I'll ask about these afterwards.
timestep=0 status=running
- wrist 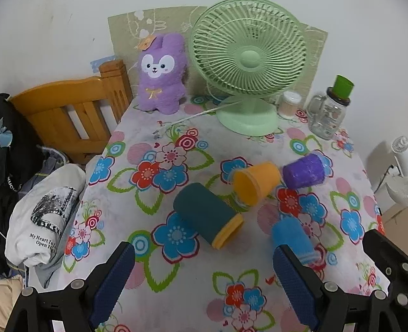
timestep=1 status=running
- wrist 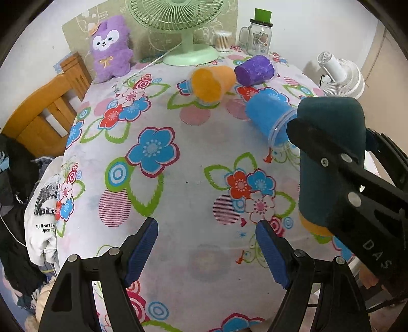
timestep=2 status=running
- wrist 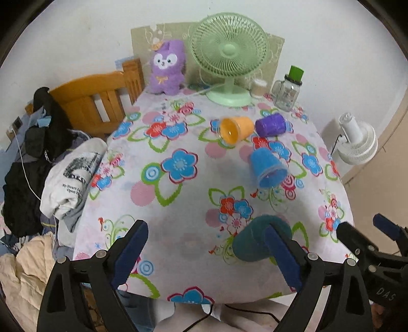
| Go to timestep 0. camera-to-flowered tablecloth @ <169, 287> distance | 10.3 inches |
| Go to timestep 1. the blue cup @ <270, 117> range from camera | 7.4 inches |
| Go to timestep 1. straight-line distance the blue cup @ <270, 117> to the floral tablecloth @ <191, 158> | 4.9 inches |
